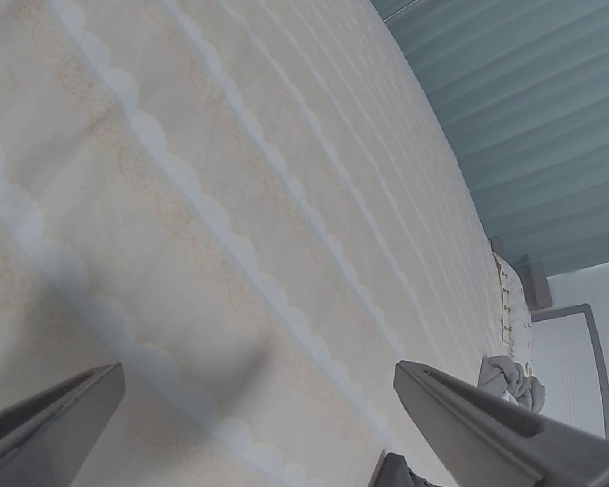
| the spot at pixel x=78, y=124 distance to camera | 10.4 cm. |
| depth at the spot at pixel x=75, y=295 | 9.4 cm. |
| which farther the spot at pixel x=326, y=50 or the spot at pixel x=254, y=212 | The spot at pixel x=326, y=50. |
| the spot at pixel x=75, y=295 ↔ the spot at pixel x=254, y=212 distance | 11.1 cm. |
| distance camera to the spot at pixel x=166, y=433 | 10.8 cm. |
| the spot at pixel x=189, y=398 depth (from camera) | 12.1 cm. |
